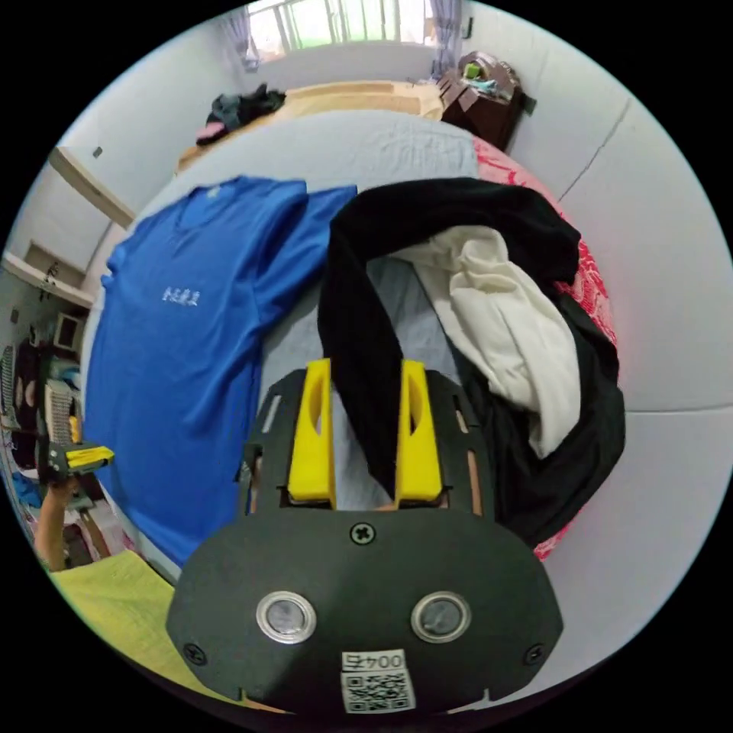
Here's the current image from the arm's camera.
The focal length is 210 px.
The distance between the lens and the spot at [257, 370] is 0.262 m.
